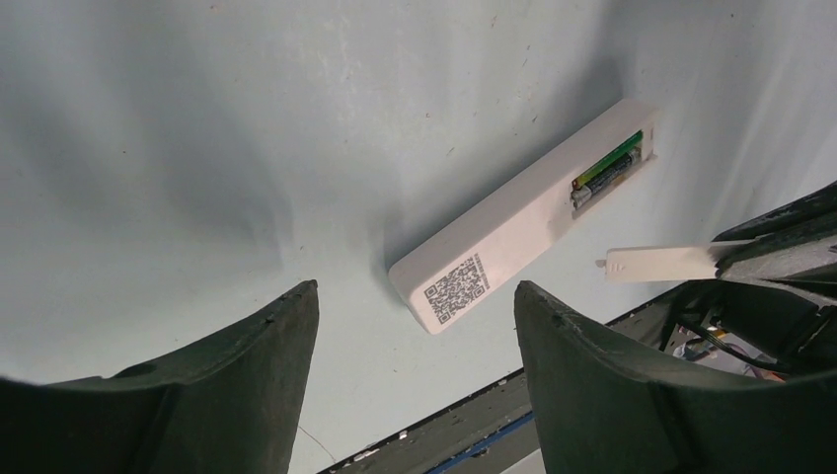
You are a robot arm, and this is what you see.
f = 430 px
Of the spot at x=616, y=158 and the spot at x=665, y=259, the spot at x=616, y=158 is lower.
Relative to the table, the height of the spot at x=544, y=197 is 0.021 m.
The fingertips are 0.035 m off the table.
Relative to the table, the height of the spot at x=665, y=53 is 0.000 m.
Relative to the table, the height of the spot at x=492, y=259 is 0.021 m.
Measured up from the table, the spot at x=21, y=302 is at 0.000 m.
